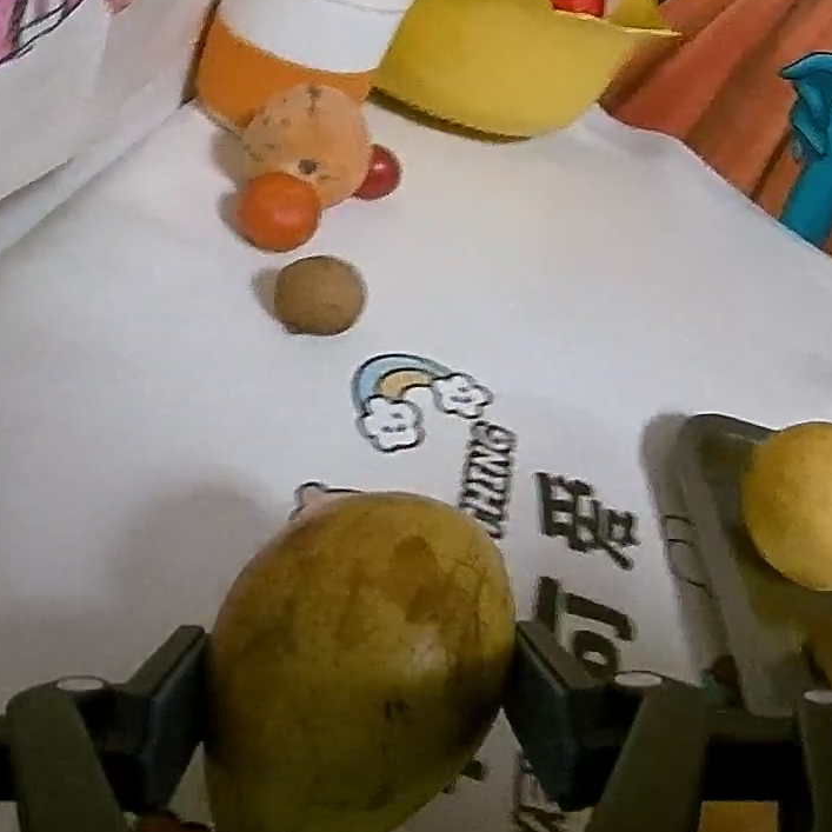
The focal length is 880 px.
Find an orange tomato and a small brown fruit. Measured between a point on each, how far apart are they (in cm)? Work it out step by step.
Orange tomato: pixel (277, 208), depth ≈ 30.4 cm
Small brown fruit: pixel (318, 294), depth ≈ 27.8 cm
Gap across the image ≈ 3.9 cm
Depth gap = 30.4 - 27.8 = 2.6 cm
Total distance = sqrt(gap across the image^2 + depth gap^2) = sqrt(3.9^2 + 2.6^2) = 4.7 cm
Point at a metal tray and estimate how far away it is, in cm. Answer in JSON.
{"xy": [716, 547], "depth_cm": 26.8}
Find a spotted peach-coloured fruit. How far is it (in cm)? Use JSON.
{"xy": [306, 141], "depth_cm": 31.3}
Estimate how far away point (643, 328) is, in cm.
38.0
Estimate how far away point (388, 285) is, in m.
0.328
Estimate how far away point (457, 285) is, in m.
0.347
